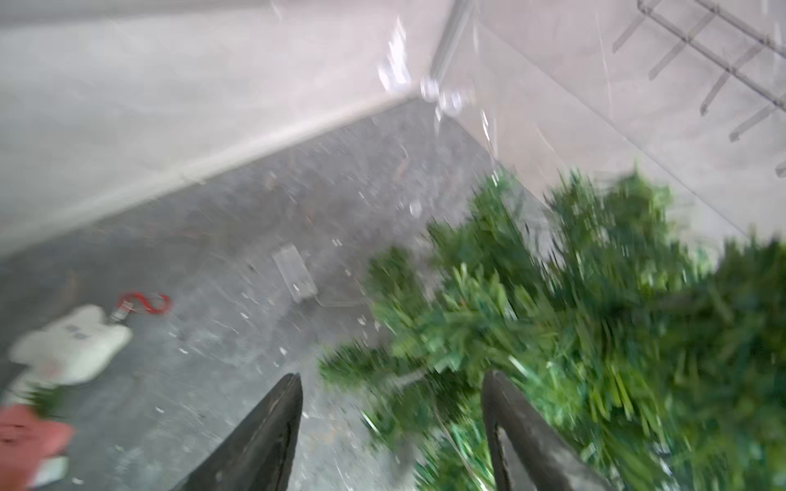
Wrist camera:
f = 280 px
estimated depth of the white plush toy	28.0 cm
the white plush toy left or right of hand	Left
